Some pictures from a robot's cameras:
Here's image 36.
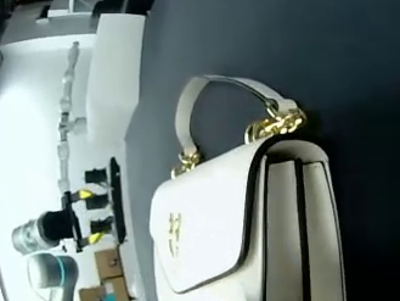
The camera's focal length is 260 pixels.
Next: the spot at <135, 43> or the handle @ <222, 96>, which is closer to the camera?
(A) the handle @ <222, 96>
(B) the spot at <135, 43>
A
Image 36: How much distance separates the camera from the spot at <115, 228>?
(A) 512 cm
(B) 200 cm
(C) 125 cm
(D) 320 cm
B
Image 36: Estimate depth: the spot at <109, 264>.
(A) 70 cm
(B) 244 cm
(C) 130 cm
B
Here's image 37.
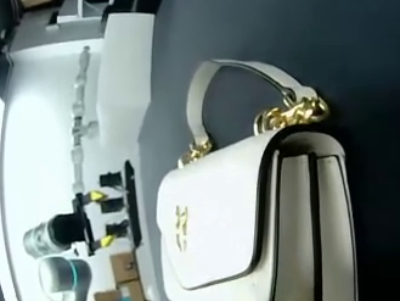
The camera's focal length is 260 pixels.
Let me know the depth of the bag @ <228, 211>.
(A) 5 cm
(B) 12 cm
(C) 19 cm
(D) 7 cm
B
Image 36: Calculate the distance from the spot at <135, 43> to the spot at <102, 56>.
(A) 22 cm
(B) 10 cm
B
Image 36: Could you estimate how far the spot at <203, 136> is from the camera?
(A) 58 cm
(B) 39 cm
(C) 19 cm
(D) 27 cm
D
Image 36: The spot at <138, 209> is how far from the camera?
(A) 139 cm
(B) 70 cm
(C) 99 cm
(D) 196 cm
B
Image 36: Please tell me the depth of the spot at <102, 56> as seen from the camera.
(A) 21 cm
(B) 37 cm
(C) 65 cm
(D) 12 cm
C
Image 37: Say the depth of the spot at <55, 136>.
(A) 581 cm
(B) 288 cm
B
